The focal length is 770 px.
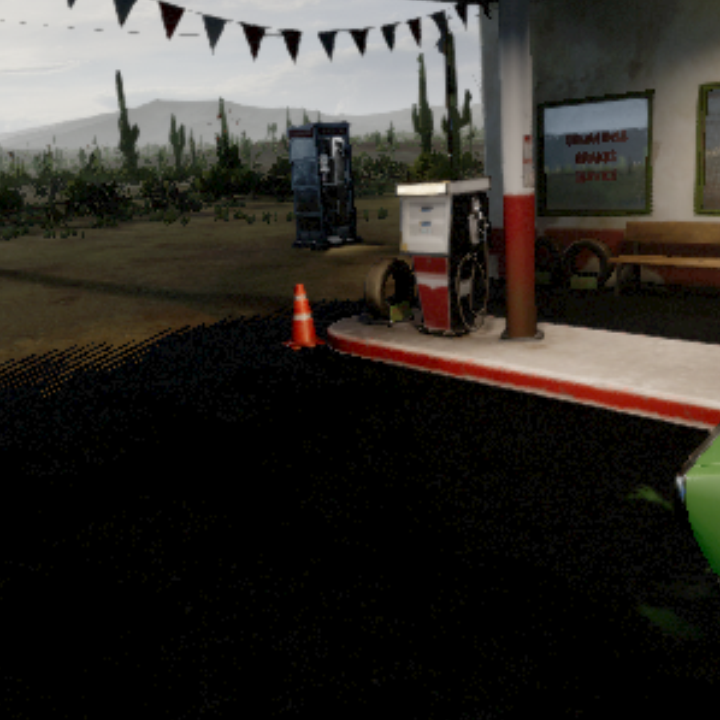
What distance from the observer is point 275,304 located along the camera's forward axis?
1125 centimetres

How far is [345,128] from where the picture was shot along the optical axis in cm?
1699

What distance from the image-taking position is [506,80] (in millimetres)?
6820

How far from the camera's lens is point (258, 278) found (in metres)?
13.8

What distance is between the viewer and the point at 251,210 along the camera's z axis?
101 ft

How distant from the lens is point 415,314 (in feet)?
29.3

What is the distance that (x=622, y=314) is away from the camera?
355 inches

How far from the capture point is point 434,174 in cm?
4001

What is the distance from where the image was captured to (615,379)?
6.03 meters
